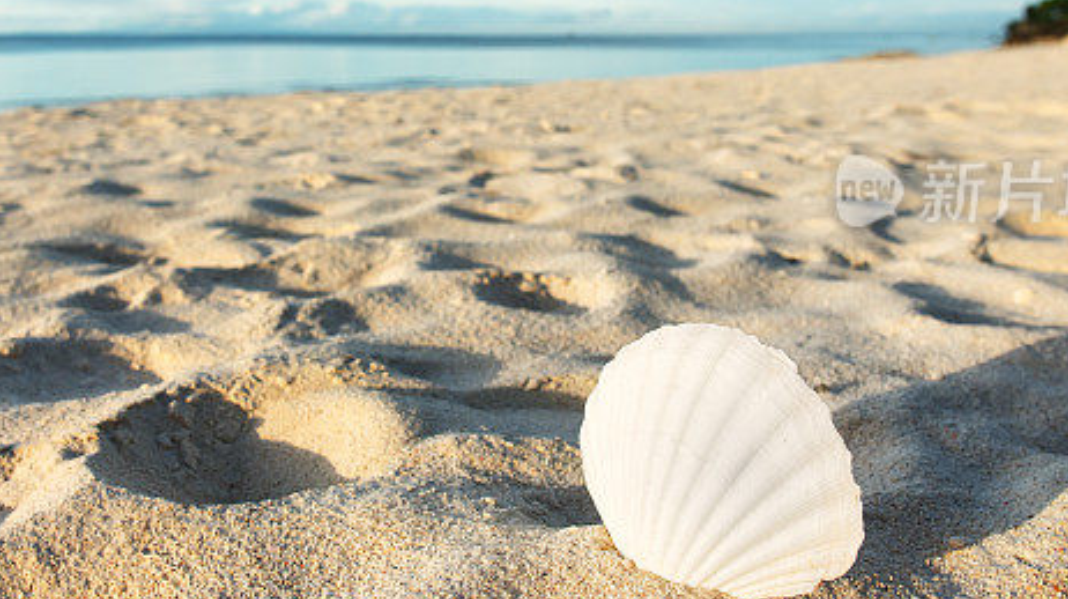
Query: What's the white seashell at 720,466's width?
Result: About 0.09 m across.
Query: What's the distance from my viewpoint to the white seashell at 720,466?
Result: The white seashell at 720,466 sits about 0.33 m away.
